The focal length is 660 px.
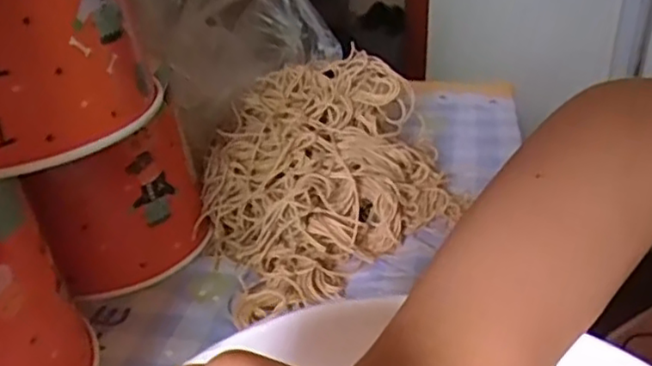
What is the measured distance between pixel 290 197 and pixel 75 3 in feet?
0.587

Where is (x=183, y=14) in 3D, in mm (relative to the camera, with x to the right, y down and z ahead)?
(-132, -157, 612)

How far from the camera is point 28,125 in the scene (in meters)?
0.313

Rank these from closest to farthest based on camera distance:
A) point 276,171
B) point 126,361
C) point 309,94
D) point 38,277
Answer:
point 38,277
point 126,361
point 276,171
point 309,94

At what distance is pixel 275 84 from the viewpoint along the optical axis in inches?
20.37

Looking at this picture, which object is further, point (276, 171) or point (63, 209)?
point (276, 171)

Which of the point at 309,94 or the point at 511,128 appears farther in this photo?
the point at 511,128

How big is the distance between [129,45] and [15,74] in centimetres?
6.8

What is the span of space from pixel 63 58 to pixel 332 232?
206mm

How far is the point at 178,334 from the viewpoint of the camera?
16.31 inches

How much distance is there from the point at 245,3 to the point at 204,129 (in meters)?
0.165

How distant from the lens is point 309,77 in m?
0.524

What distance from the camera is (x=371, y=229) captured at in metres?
0.469

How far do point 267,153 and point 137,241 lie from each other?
0.361 ft

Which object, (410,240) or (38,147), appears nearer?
(38,147)

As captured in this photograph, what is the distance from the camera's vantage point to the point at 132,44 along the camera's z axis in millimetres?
357

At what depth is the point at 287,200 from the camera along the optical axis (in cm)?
43.2

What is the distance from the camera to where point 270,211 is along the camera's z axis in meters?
0.438

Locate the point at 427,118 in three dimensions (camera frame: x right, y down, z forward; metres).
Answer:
(0.106, -0.068, 0.686)

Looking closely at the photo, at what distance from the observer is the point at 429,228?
49.8 cm

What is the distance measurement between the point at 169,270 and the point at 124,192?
70mm

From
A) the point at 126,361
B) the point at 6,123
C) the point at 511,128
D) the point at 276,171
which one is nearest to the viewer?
the point at 6,123

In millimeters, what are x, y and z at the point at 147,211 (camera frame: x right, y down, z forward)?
(-119, 19, 441)
